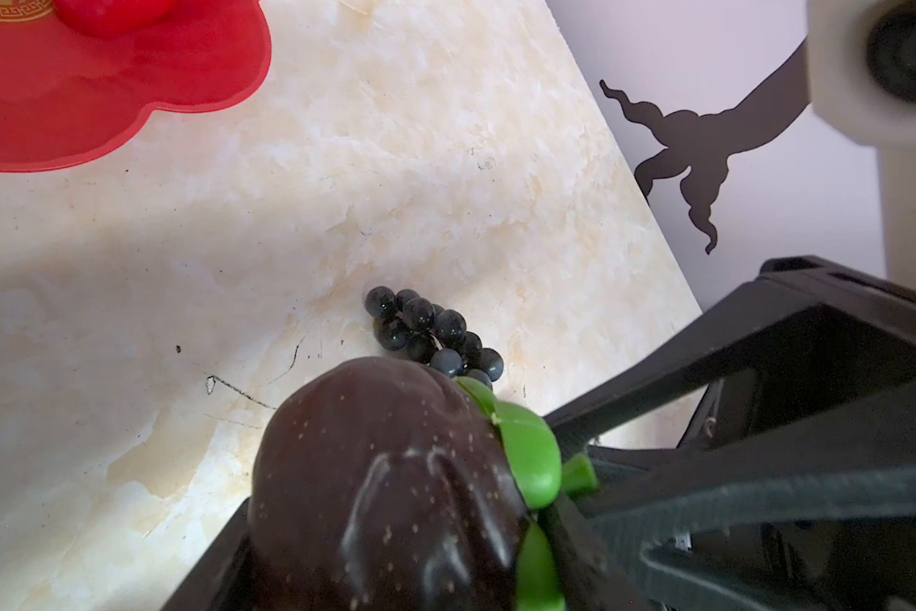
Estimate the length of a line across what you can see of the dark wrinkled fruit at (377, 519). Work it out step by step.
Real span ≈ 4.9 cm
Opposite edges: (249, 519), (527, 519)
Span in the image = 527 − 249 = 278 px
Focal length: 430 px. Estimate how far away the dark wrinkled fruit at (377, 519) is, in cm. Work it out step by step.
Depth = focal length × real span ÷ span in the image = 430 × 4.9 ÷ 278 = 7.6 cm
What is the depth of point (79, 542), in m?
0.162
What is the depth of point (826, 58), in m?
0.093
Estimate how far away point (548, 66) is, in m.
0.505
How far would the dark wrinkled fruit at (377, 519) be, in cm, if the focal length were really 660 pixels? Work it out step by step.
Depth = focal length × real span ÷ span in the image = 660 × 4.9 ÷ 278 = 11.6 cm
